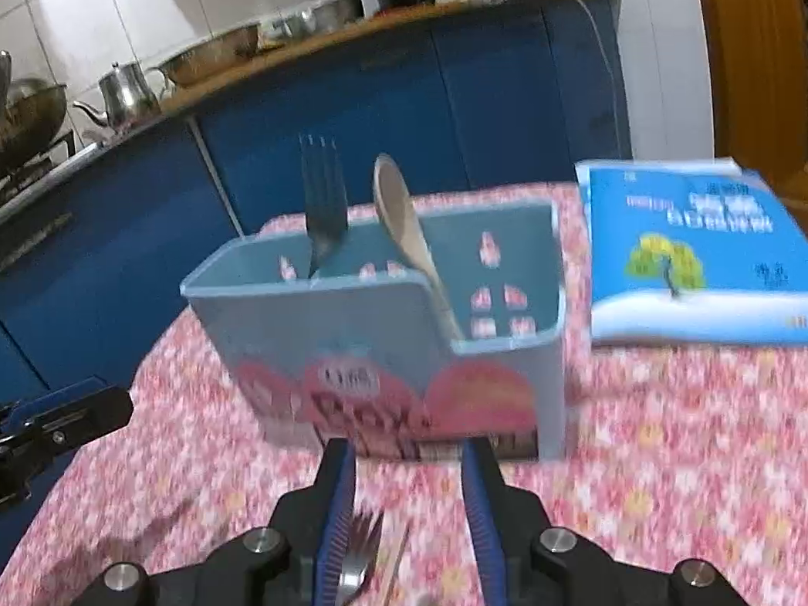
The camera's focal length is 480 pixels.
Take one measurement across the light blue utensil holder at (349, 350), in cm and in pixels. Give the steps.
Real span ≈ 12.5 cm
Edge pixels: (367, 221), (385, 457)
Span in the image = √((385 - 367)² + (457 - 221)²) = 237 px
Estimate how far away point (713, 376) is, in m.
0.227
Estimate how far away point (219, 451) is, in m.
0.290
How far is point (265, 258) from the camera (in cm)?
27.4
